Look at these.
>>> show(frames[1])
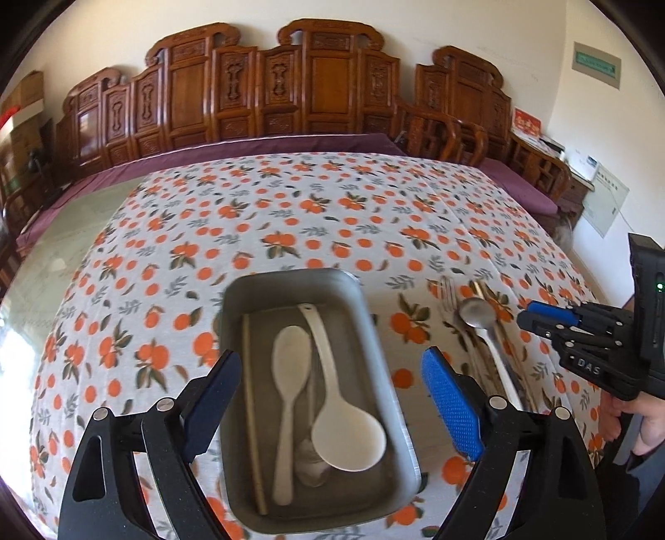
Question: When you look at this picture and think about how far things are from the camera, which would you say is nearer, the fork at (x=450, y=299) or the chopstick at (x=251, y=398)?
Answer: the chopstick

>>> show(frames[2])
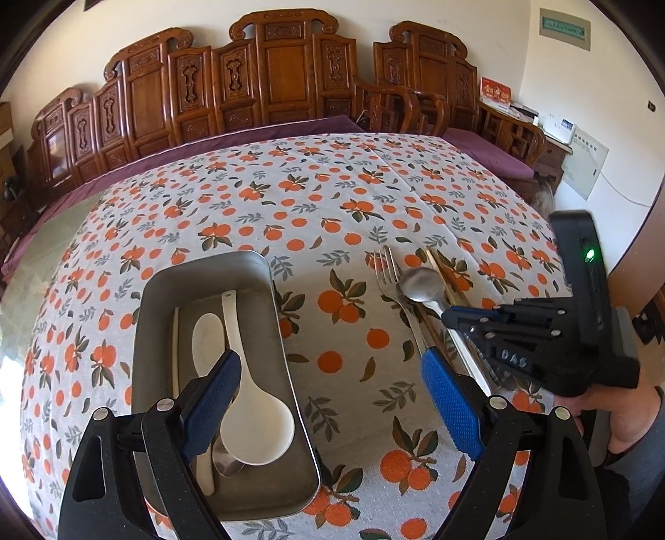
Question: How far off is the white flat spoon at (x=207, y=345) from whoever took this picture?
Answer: approx. 19.5 centimetres

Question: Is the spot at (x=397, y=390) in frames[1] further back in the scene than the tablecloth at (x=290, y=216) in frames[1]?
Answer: no

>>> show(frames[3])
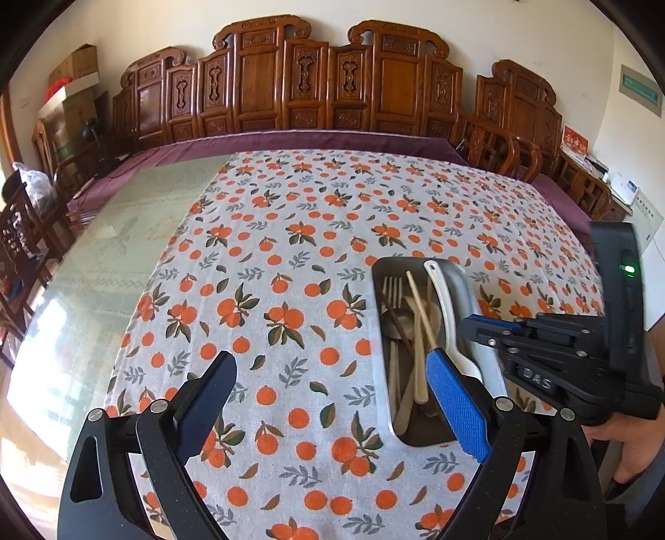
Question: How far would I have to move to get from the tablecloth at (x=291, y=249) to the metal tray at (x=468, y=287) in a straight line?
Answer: approx. 24.9 centimetres

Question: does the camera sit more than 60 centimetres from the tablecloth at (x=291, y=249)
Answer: no

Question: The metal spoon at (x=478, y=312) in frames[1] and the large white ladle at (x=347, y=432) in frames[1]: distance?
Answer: approx. 19.9 centimetres

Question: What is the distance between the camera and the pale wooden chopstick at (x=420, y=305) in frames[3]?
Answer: approx. 27.5 centimetres

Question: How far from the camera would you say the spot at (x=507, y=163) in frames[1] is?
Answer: approx. 120.0 centimetres

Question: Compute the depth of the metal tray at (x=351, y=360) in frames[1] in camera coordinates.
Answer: approx. 23.2 centimetres

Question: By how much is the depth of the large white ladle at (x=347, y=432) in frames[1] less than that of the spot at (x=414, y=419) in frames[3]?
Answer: 5.3 centimetres

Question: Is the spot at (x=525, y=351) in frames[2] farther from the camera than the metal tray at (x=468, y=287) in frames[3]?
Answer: no

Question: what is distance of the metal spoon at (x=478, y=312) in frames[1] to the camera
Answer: approx. 26.0 centimetres

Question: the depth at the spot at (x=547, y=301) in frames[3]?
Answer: approx. 32.6 centimetres

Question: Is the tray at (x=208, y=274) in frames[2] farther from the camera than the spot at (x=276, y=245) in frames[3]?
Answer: no

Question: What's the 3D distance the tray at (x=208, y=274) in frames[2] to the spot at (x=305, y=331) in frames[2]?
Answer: approx. 10.8 centimetres

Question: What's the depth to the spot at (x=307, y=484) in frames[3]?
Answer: approx. 18.1 centimetres

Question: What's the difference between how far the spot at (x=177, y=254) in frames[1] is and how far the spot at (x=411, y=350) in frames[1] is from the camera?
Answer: approx. 7.0 centimetres

